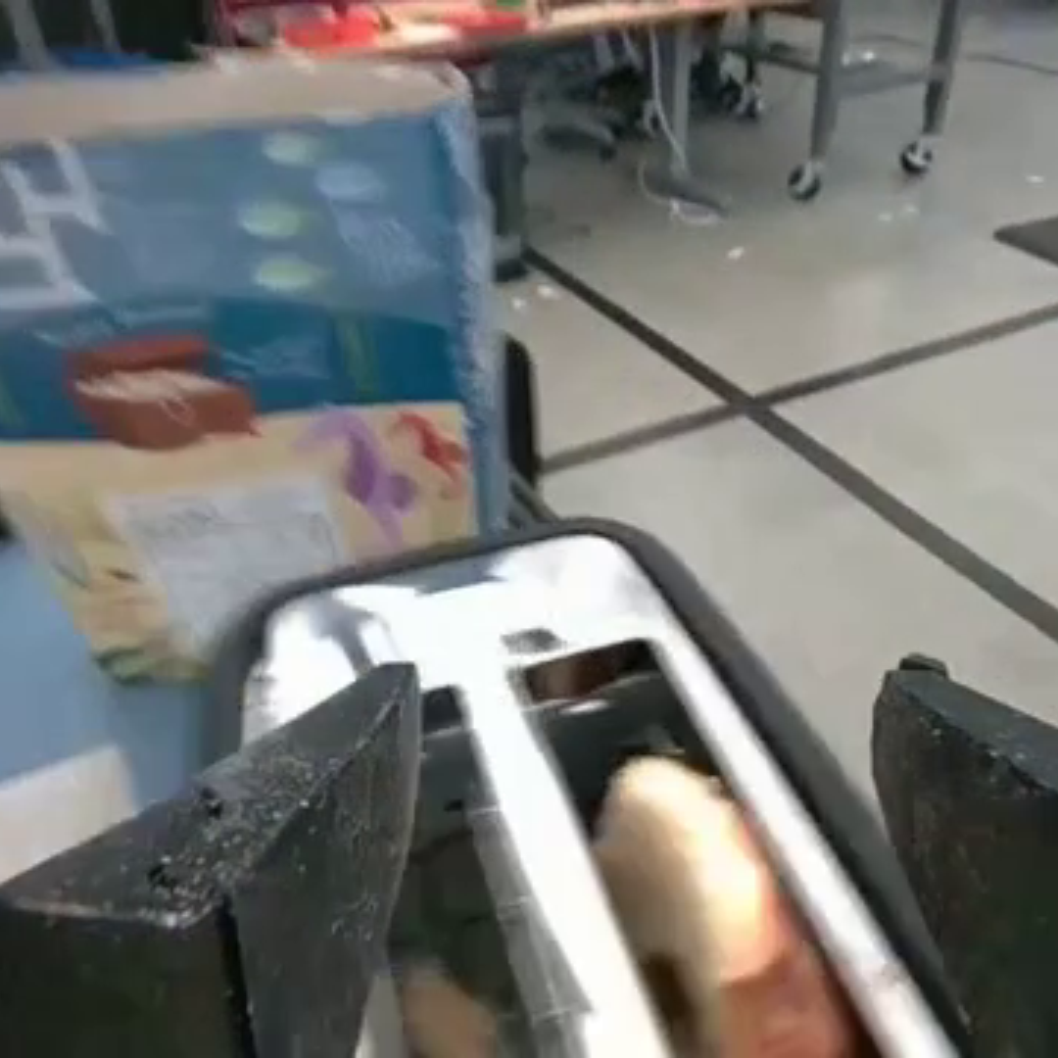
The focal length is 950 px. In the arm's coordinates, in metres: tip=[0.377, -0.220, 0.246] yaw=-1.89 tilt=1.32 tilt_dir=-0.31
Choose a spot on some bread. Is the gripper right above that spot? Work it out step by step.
Bread: at (689, 856)
Going straight down, the gripper lands at: (638, 1010)
Gap right in the picture ~ 0.010 m
Gap up in the picture ~ 0.020 m
Picture right, in the arm's axes = (cos(yaw), sin(yaw)) = (cos(-1.89), sin(-1.89)) = (-0.314, -0.949)
Picture up, in the arm's axes = (-sin(yaw), cos(yaw)) = (0.949, -0.314)
Move = gap right * picture right + gap up * picture up = 0.010 * (-0.314, -0.949) + 0.020 * (0.949, -0.314) = (0.016, -0.016) m
New position = tip + move = (0.377, -0.220) + (0.016, -0.016) = (0.393, -0.236) m
Length of the move = sqrt(0.016**2 + (-0.016)**2) = 0.023 m
Lined up (within 0.02 m)? 0.023 >= 0.02, so no
